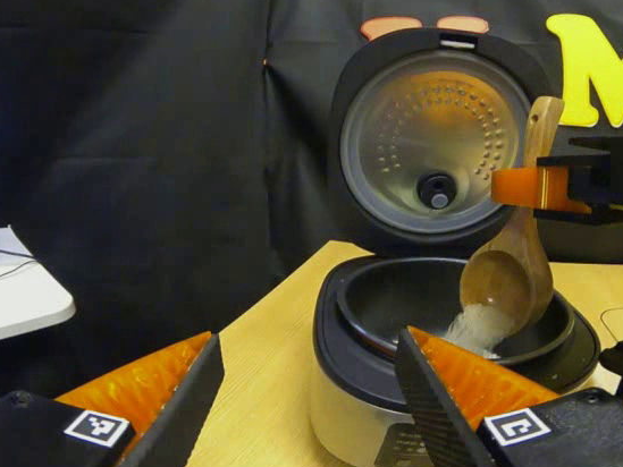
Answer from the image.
camera range to the spot at pixel (449,440) - 81 millimetres
depth at the spot at pixel (116,397) - 90 millimetres
depth of the spot at pixel (141,290) - 888 millimetres
depth of the spot at pixel (569,228) - 718 millimetres
the spot at pixel (314,193) depth estimate - 974 millimetres
depth to the spot at pixel (74,351) - 763 millimetres
the spot at pixel (222,137) distance from viewpoint - 923 millimetres
